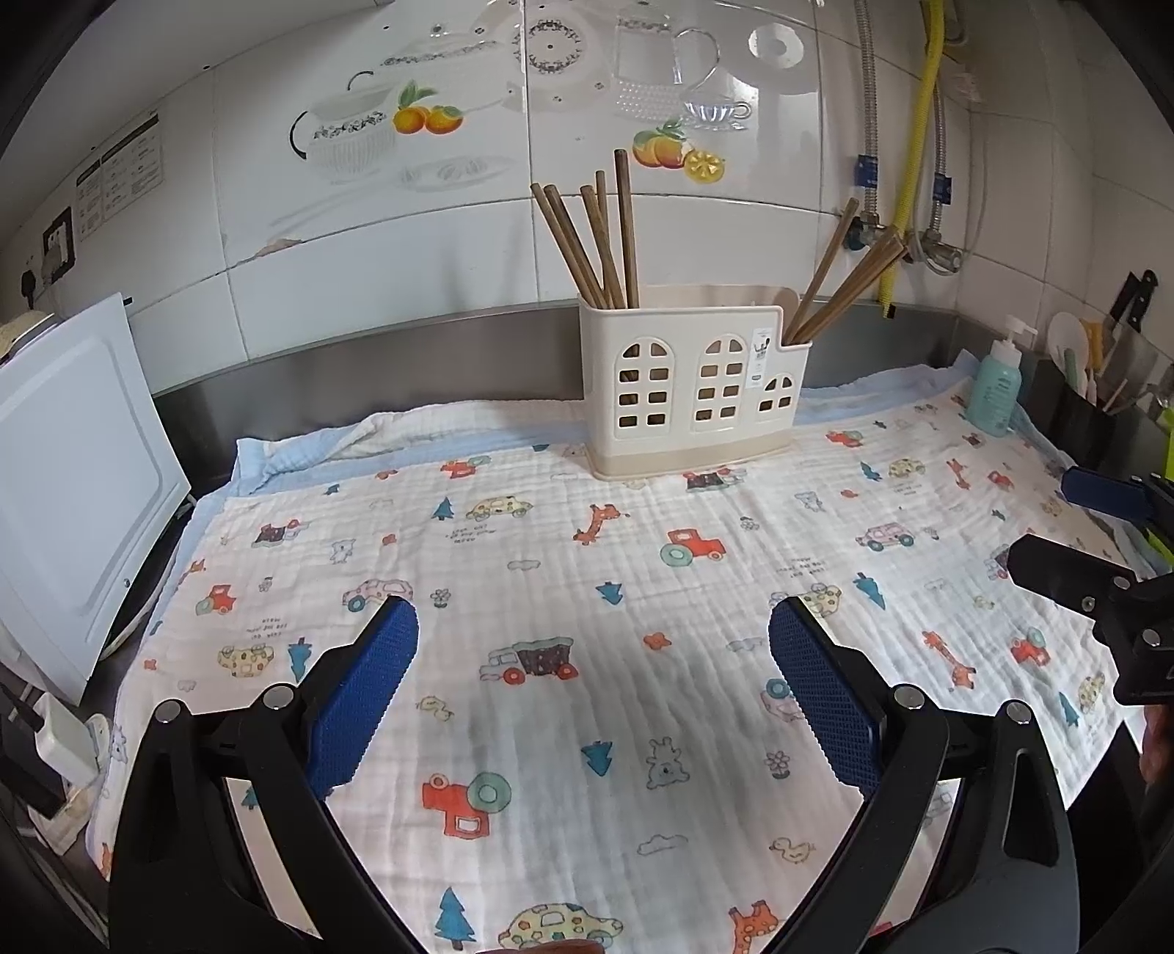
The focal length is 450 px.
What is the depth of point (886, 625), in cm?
23.3
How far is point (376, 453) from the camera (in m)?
0.41
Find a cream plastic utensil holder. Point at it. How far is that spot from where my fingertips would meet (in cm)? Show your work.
Where the fingertips would meet: at (591, 592), depth: about 13.1 cm
Cream plastic utensil holder: at (690, 382), depth: about 32.9 cm
Ahead = object depth - fingertip depth = 32.9 - 13.1 = 19.8 cm
Right of the fingertips: about 7.4 cm
Down from the fingertips: about -10.4 cm
Straight-line distance = sqrt(ahead^2 + right^2 + down^2) = sqrt(19.8^2 + 7.4^2 + (-10.4)^2) = 23.6 cm
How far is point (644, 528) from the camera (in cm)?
32.1
